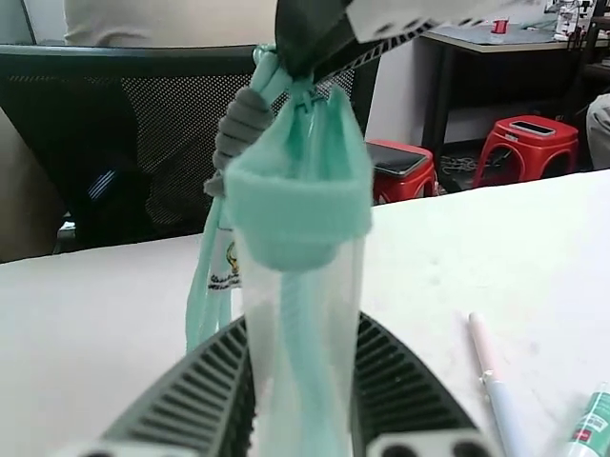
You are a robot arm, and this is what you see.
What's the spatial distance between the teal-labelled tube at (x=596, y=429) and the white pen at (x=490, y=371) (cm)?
7.2 centimeters

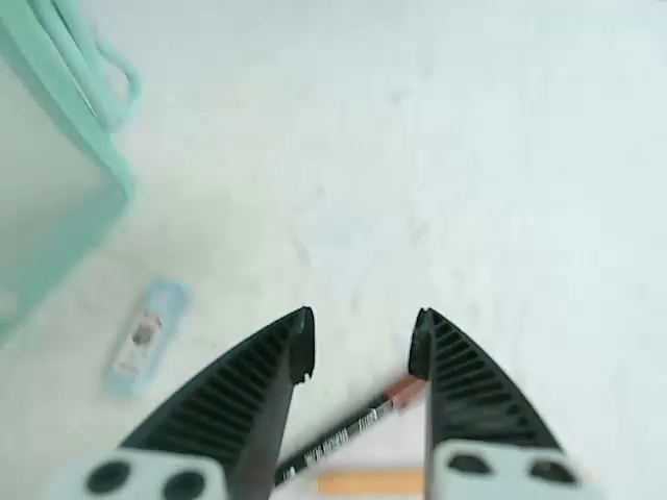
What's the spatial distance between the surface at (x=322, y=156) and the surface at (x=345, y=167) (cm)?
1.8 centimeters

